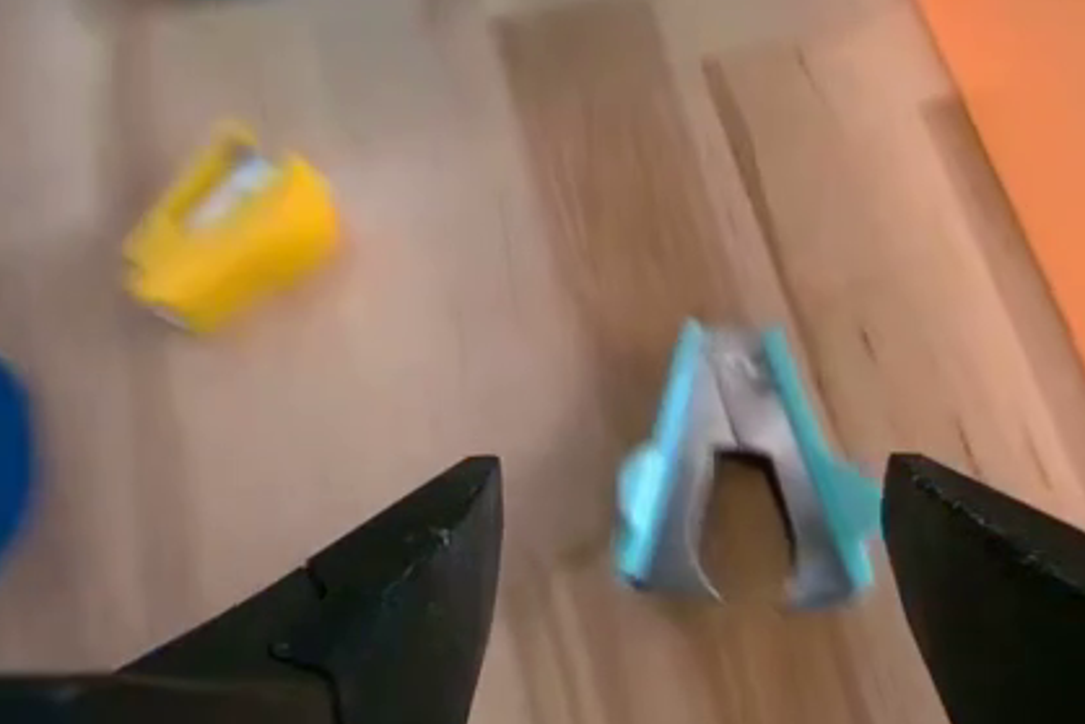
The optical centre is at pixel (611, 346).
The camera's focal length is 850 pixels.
- What is the position of the teal staple remover expressed in the camera frame? Axes: x right, y down, z forward. Answer in inches.
= (0.8, 0.4, 6.2)
- Where in 3D space is the yellow mini stapler, relative to the camera? Use the camera axes x right, y down, z forward and give the answer in inches.
= (-2.8, -0.8, 6.2)
